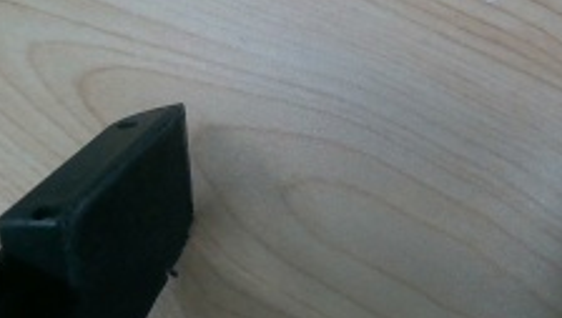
The depth of the point at 114,189 is 7.2 centimeters.
From the viewpoint of this photo, the point at 460,236 is 10.1 centimeters away.
The scene depth at the point at 174,91 is 12.0 centimeters.
The point at 508,103 has a depth from the camera of 10.9 centimeters.
Looking through the camera, the point at 367,231 is about 10.3 centimeters away.
The point at 367,231 lies at a distance from the point at 174,91 of about 5.1 centimeters.
The z-distance from the camera to the point at 307,96 is 11.6 centimeters.
